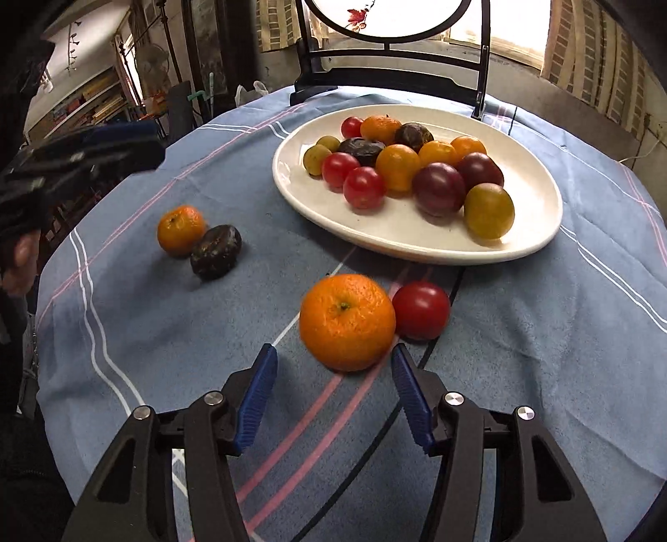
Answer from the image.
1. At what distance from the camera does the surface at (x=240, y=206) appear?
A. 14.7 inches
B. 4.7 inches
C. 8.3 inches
C. 8.3 inches
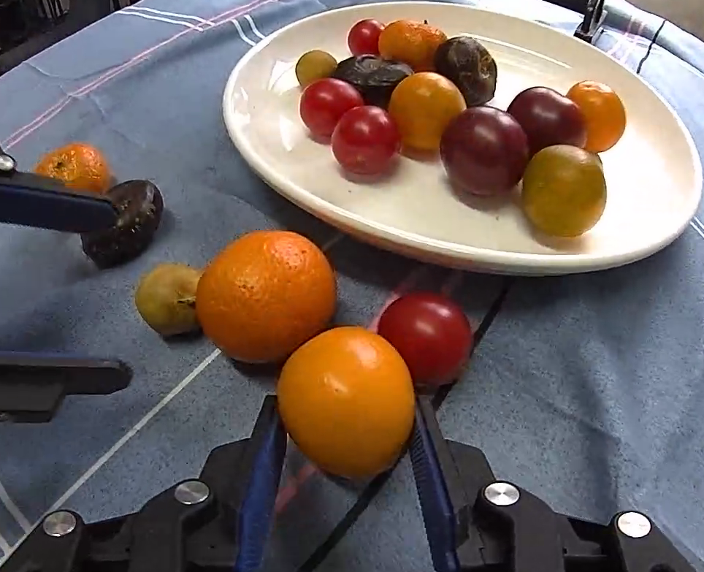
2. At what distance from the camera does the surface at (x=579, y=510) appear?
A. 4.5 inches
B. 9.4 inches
A. 4.5 inches
